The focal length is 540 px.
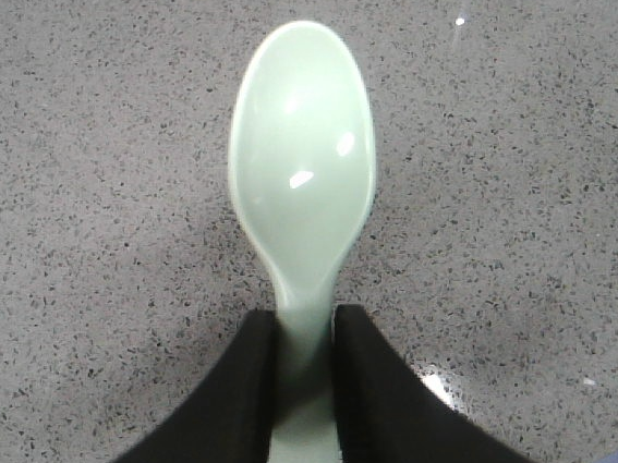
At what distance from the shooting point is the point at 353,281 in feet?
0.89

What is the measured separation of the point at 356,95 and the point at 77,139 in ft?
0.72

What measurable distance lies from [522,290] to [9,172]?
0.27 m

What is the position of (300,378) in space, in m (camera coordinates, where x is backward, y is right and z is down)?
(-0.114, -0.002, 0.031)

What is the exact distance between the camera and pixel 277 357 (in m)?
0.11

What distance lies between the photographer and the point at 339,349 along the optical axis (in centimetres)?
10.5

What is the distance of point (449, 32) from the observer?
30.5cm

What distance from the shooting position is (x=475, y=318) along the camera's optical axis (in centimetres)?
26.7

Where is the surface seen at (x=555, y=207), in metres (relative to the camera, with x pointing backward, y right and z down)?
(-0.280, 0.127, -0.012)

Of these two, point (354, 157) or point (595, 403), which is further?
point (595, 403)

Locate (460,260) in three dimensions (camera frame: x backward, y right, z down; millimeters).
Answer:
(-274, 76, 15)

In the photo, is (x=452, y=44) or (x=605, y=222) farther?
(x=452, y=44)

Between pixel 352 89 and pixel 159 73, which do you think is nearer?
pixel 352 89

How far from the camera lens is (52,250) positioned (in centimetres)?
27.6

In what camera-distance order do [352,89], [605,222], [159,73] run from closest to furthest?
[352,89]
[605,222]
[159,73]

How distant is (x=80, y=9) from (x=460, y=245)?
254mm

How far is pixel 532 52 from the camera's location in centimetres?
30.1

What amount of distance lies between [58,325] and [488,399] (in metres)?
0.21

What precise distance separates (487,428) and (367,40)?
212 millimetres

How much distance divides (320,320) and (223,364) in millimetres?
30

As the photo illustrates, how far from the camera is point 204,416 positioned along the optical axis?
77 millimetres

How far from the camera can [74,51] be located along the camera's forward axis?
30.3 cm

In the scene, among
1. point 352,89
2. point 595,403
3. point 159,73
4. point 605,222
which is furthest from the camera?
point 159,73
